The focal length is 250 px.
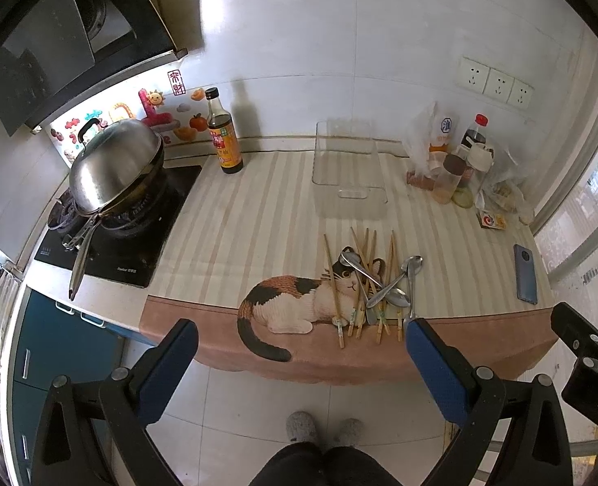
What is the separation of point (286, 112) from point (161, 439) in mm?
1500

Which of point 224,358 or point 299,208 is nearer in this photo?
point 224,358

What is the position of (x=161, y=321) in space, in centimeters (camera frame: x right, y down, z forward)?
(-26.8, 15.1, 41.8)

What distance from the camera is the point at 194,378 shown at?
1.017 m

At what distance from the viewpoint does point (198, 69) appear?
0.478 metres

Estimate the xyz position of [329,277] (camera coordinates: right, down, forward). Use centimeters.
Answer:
(5.5, 6.3, 45.3)

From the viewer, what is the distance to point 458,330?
370mm

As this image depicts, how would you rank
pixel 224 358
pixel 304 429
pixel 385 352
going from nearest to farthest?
pixel 385 352, pixel 224 358, pixel 304 429

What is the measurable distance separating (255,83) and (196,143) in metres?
0.272

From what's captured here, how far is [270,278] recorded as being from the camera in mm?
460

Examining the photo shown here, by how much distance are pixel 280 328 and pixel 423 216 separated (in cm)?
39.3

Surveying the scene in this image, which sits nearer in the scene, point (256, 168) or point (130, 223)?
point (130, 223)

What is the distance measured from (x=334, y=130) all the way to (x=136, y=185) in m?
0.509

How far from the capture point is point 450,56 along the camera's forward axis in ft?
1.232

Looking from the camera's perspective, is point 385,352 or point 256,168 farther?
point 256,168

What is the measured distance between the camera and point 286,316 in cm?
41.7

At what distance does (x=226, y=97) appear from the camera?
1.822 ft

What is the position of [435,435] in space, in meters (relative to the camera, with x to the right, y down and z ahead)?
(0.636, 0.899, 0.775)

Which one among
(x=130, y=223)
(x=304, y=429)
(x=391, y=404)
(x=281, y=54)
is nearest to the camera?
(x=281, y=54)

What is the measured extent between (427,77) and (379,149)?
0.829ft

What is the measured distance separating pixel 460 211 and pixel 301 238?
39.8 cm

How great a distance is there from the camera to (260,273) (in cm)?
46.8

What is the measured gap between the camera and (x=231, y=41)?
0.419 meters
